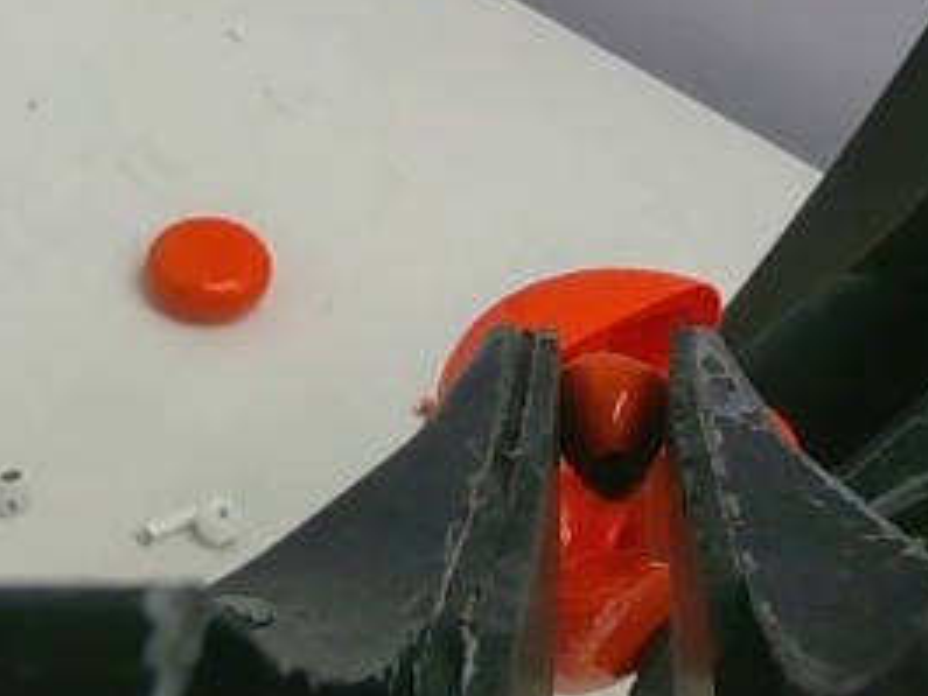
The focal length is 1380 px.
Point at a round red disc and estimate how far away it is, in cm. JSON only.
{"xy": [208, 267], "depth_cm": 54.5}
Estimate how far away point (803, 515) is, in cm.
9.2
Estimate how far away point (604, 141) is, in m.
0.73
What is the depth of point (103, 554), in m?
0.46
